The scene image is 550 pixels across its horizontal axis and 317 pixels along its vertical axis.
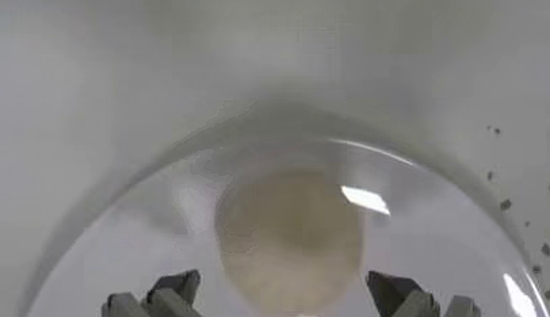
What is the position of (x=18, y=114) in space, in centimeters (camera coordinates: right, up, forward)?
(-15.6, 2.7, 26.5)

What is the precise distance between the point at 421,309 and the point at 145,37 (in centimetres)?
22.3

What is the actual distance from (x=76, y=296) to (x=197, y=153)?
0.105 m

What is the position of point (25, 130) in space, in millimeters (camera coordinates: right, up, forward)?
(-152, 17, 264)

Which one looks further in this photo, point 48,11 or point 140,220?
point 48,11

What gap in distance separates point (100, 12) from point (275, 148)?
0.458 ft

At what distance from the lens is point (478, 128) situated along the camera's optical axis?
0.987 feet

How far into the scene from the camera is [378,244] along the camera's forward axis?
27.6 centimetres

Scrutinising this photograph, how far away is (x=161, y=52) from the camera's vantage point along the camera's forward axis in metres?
0.281

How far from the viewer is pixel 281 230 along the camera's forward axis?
0.885ft

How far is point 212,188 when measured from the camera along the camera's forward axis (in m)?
0.261

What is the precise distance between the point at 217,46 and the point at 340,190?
12.0cm

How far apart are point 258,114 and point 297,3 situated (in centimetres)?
7.9

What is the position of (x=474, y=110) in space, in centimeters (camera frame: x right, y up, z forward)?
(13.4, 3.2, 30.2)

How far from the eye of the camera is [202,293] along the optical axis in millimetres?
260

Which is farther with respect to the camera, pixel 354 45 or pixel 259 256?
pixel 354 45

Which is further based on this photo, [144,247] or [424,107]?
[424,107]

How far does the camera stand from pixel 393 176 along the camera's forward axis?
27.6 centimetres

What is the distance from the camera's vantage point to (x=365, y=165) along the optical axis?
27.5 cm

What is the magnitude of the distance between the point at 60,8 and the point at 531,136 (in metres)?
0.320

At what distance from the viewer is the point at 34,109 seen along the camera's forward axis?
26.7cm
